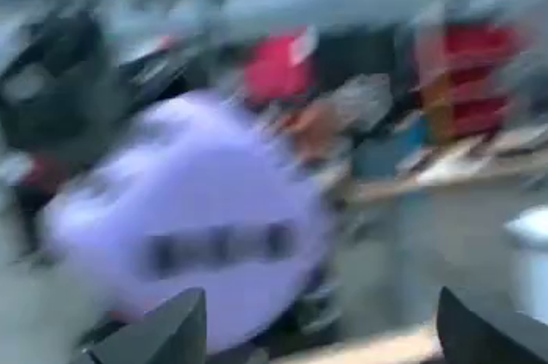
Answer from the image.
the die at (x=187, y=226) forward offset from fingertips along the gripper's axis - 7.1 cm
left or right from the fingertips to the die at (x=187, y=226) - left
